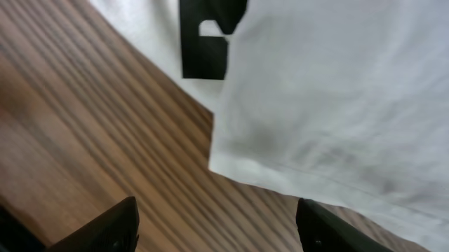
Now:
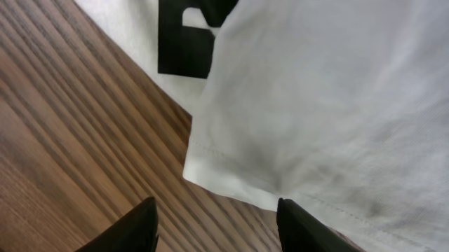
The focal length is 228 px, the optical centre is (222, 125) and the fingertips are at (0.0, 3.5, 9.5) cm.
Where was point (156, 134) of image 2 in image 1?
[182, 132]
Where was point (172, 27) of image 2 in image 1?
[191, 38]
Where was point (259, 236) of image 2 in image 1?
[282, 222]
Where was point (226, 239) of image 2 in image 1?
[252, 227]
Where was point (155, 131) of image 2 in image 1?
[181, 129]
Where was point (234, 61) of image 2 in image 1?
[247, 61]
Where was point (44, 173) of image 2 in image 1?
[89, 174]
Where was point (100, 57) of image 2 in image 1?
[132, 70]
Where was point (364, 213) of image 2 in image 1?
[378, 191]
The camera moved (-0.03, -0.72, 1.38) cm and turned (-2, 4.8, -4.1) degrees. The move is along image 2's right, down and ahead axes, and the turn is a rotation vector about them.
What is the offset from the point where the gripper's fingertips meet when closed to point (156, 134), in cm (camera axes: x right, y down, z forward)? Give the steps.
Same point in image 1: (182, 132)
Lens distortion: small
With the camera's turn undone = (182, 132) rotated by (2, -4.8, 4.1) degrees = (162, 120)
Shift in y = 120 - 134 = -14 px
Pixels from centre = 120 - 125 = -5 px
Depth = (focal length * move down - pixels from centre * move ahead) / shift = (228 * (-0.72) - (-5) * 1.38) / (-14) = (-164.16 - (-6.9)) / (-14) = -157.26 / (-14) = 11.2 cm
Right of the camera = (x - centre x) * depth / focal length = (156 - 222) * 11.2 / 228 = -3.2 cm
Down from the camera = (y - centre y) * depth / focal length = (134 - 125) * 11.2 / 228 = 0.4 cm
From the fingertips = (right, down, depth) - fingertips = (-3.2, 0.4, 11.2) - (0.0, 3.5, 9.5) = (-3.2, -3.1, 1.7) cm
Would closing now pinch that exact spot? no
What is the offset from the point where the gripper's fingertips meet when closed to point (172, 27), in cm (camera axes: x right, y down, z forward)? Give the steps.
Same point in image 1: (191, 38)
Lens distortion: small
With the camera's turn undone = (191, 38) rotated by (2, -4.8, 4.1) degrees = (178, 25)
Shift in x = 178 - 172 = 6 px, too small to triangulate
Depth by eye: about 10.0 cm
Right of the camera = (x - centre x) * depth / focal length = (172 - 222) * 10.0 / 228 = -2.2 cm
Down from the camera = (y - centre y) * depth / focal length = (27 - 125) * 10.0 / 228 = -4.3 cm
From the fingertips = (right, down, depth) - fingertips = (-2.2, -4.3, 10.0) - (0.0, 3.5, 9.5) = (-2.2, -7.8, 0.5) cm
Would closing now pinch that exact spot? no
